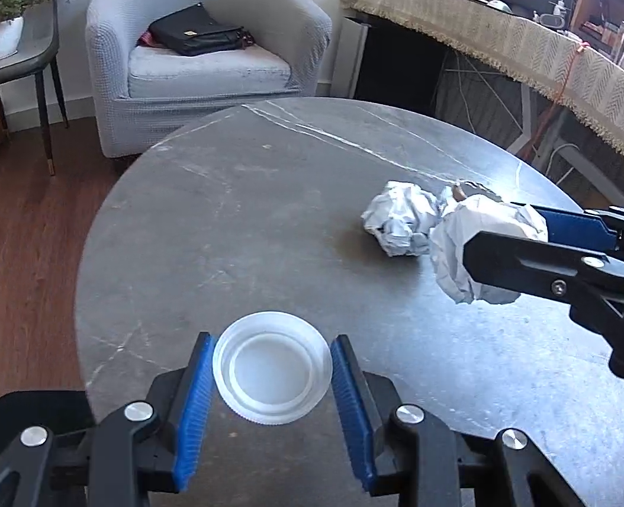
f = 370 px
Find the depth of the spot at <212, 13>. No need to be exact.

113 cm or so.

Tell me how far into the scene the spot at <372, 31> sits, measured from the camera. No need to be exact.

It's roughly 131 cm from the lens.

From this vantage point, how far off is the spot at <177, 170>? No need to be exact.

25 cm, roughly.

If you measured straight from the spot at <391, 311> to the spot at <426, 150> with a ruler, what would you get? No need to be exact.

22 cm or so.

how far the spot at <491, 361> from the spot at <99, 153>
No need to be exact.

About 136 cm.

